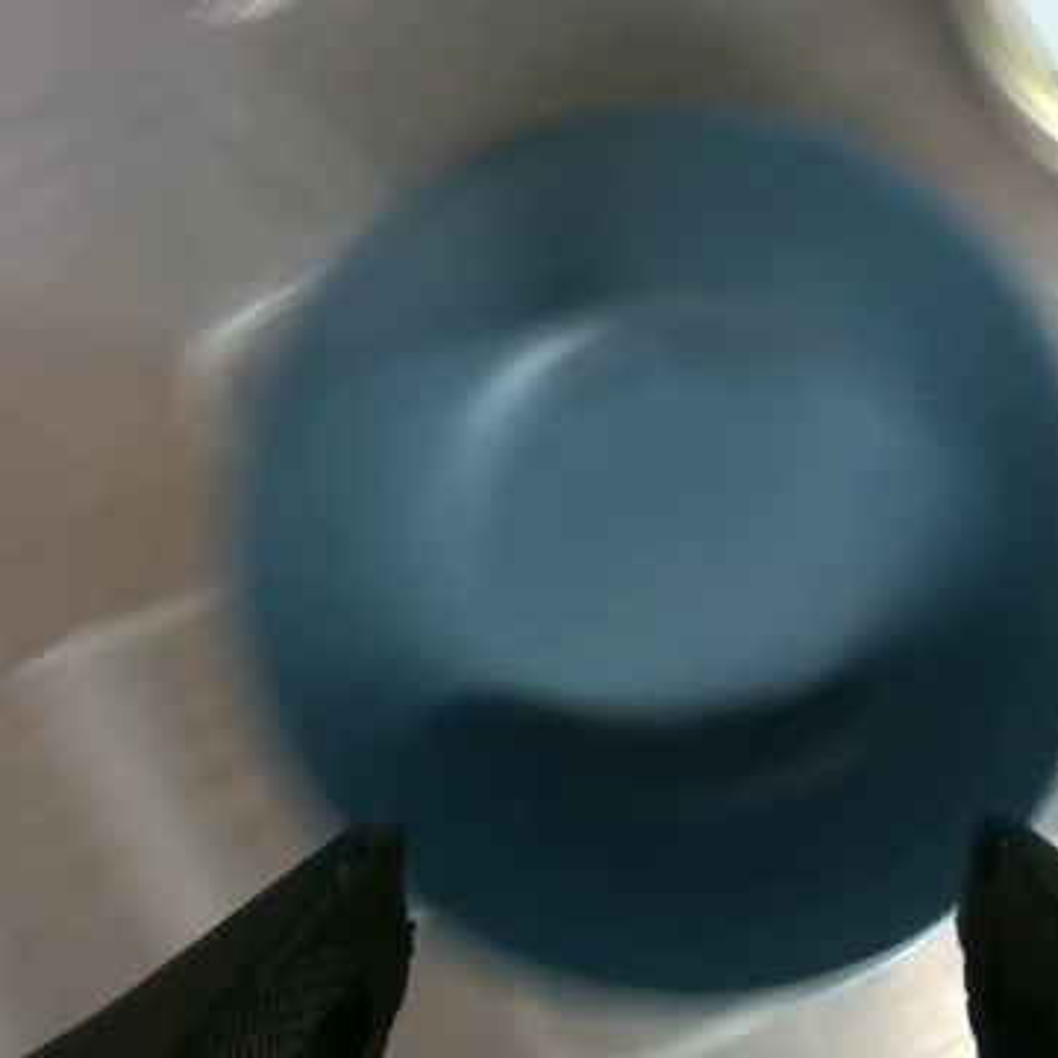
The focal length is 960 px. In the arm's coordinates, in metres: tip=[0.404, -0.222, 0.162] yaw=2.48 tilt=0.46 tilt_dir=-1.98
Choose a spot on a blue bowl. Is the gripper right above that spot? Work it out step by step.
Blue bowl: at (671, 577)
Spot straight below the gripper: (727, 669)
Gap right in the picture ≈ -0.014 m
Gap up in the picture ≈ 0.022 m
Picture right, in the arm's axes = (cos(yaw), sin(yaw)) = (cos(2.48), sin(2.48)) = (-0.789, 0.614)
Picture up, in the arm's axes = (-sin(yaw), cos(yaw)) = (-0.614, -0.789)
Move = gap right × picture right + gap up × picture up = -0.014 × (-0.789, 0.614) + 0.022 × (-0.614, -0.789) = (-0.002, -0.026) m
Target = tip + move = (0.404, -0.222) + (-0.002, -0.026) = (0.402, -0.248) m
Length of the move = √((-0.002)² + (-0.026)²) = 0.026 m
Lined up (within 0.02 m)? 0.026 ≥ 0.02, so no
